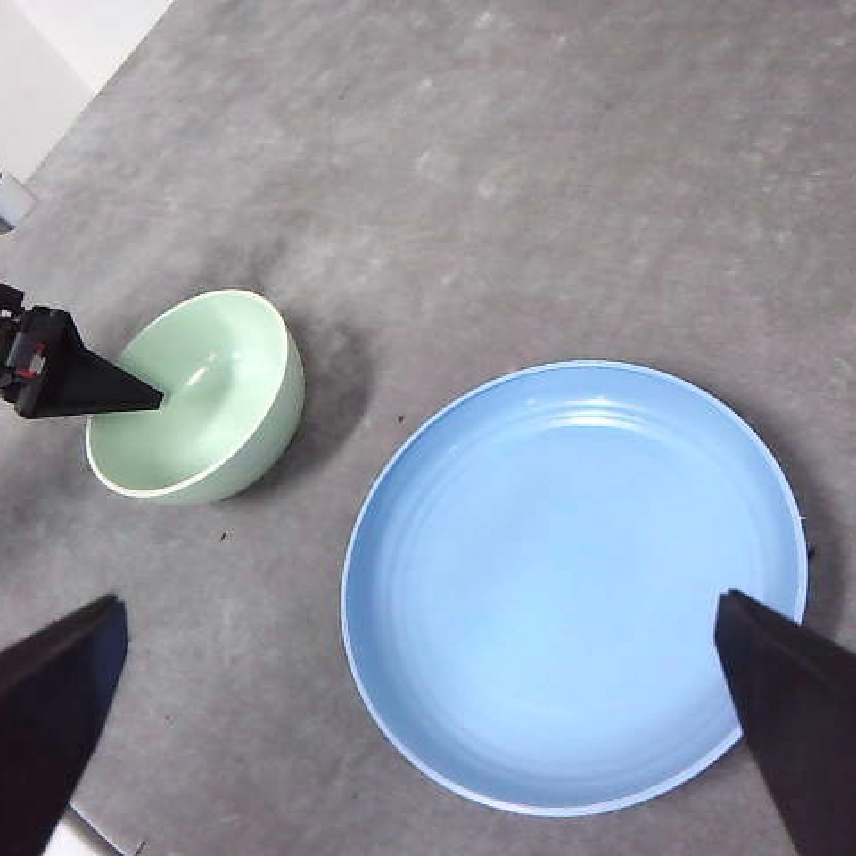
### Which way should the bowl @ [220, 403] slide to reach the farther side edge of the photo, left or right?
right

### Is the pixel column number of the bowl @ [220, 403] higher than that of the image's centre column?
no

